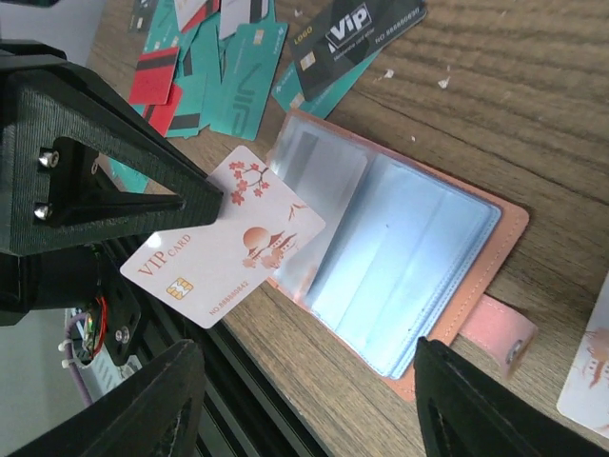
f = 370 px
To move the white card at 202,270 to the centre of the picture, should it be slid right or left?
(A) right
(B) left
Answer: (A)
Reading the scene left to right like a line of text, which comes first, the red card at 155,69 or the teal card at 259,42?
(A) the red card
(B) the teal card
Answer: (A)
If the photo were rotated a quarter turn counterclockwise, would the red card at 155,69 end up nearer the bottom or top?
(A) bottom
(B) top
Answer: (A)
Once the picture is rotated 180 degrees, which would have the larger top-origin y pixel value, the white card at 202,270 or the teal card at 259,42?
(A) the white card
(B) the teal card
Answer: (B)
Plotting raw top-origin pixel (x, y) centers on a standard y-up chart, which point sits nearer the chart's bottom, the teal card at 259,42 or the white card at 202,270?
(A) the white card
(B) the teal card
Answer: (B)
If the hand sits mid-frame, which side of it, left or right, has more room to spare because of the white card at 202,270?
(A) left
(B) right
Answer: (B)
